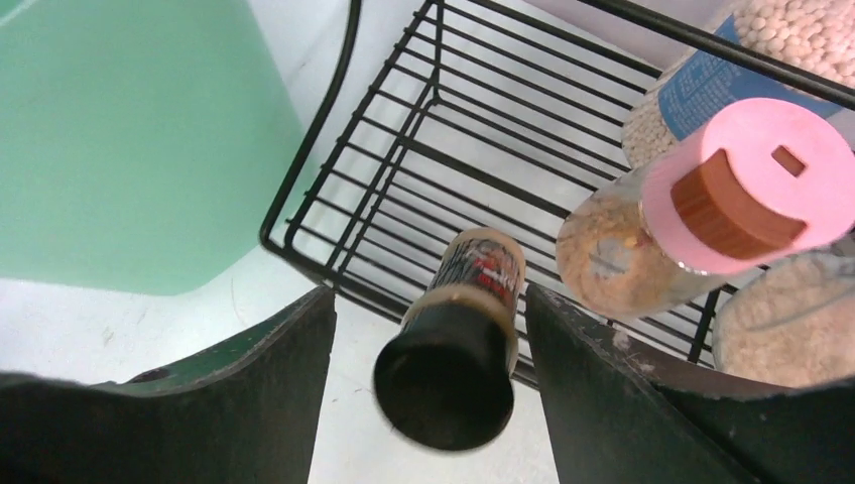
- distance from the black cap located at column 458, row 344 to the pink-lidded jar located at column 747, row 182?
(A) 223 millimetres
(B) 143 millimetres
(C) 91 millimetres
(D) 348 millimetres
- C
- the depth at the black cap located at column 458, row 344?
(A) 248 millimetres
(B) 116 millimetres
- B
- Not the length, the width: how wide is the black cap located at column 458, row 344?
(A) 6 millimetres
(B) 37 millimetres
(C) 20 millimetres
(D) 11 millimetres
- B
